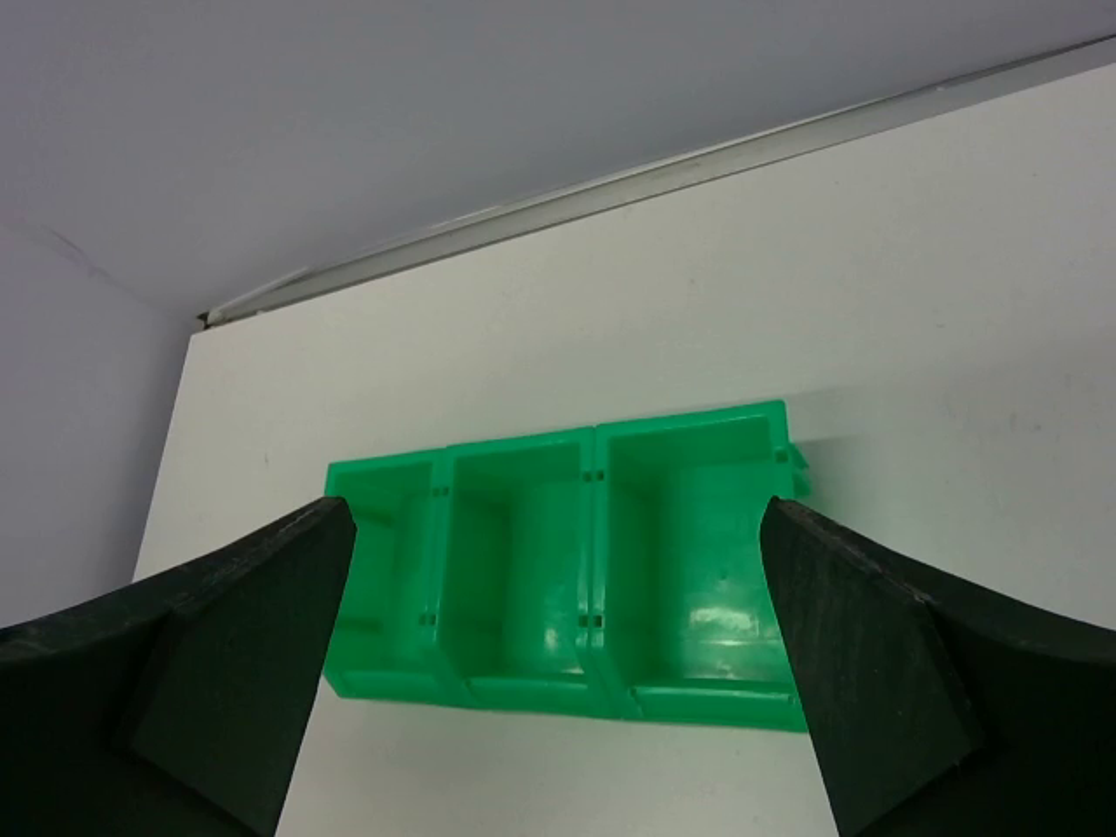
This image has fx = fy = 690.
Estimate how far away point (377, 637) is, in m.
0.563
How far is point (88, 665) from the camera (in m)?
0.068
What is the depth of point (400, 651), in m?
0.554
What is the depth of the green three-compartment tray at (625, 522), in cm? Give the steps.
Actual size ≈ 18.2 cm
Opposite edges: (565, 714), (567, 431)
Apparent size = sqrt((567 - 565)^2 + (714 - 431)^2) = 283 px
Depth = focal length * actual size / apparent size = 690 * 18.2 / 283 = 44.4 cm
